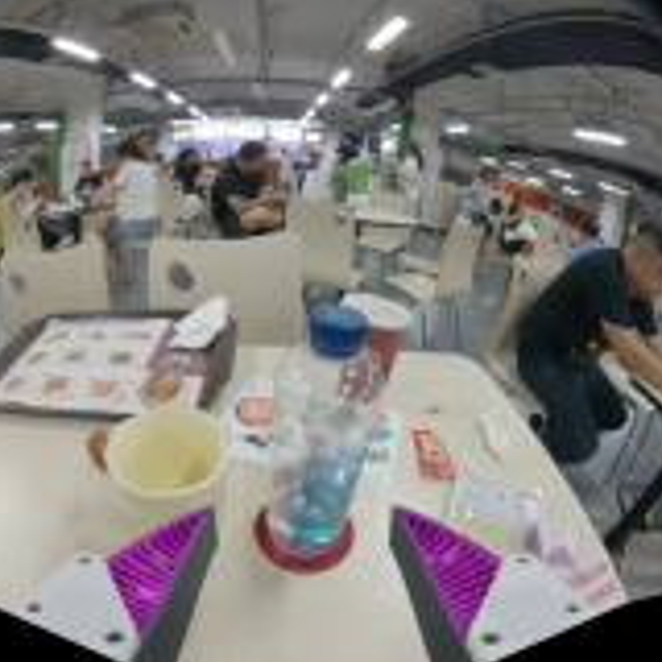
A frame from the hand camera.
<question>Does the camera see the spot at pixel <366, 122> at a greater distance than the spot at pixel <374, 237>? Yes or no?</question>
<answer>Yes.</answer>
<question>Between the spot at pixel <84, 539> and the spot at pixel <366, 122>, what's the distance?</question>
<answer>Approx. 8.65 metres.</answer>
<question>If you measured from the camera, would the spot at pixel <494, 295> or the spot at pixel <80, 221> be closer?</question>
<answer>The spot at pixel <80, 221>.</answer>
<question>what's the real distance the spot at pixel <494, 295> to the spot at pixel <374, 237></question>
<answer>Approx. 1.87 metres.</answer>
